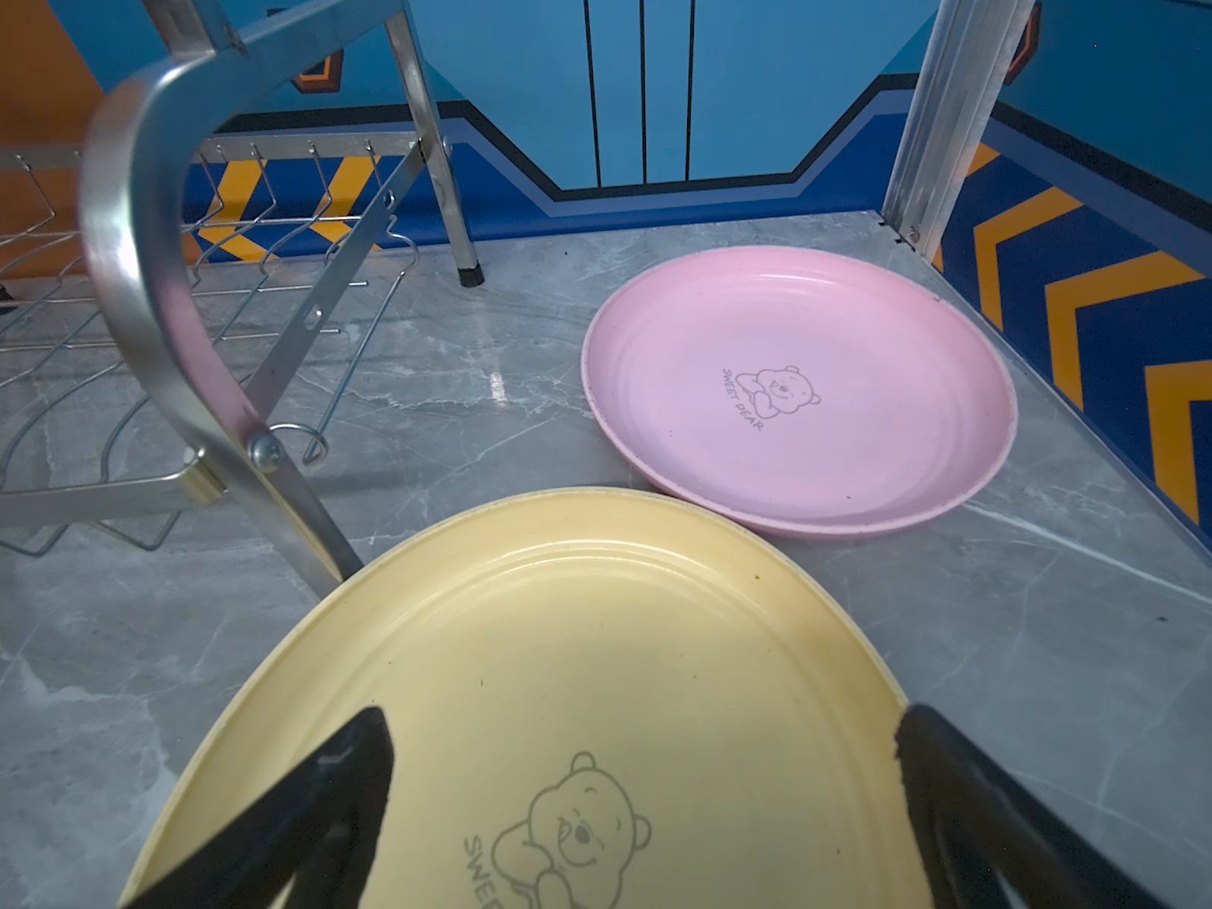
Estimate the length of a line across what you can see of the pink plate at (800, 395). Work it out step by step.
True span ≈ 19.3 cm
Edges: (583, 349), (1014, 435)
Apparent span = √((1014 - 583)² + (435 - 349)²) = 439 px
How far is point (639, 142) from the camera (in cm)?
39.9
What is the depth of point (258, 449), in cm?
13.5
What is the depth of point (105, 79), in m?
0.33
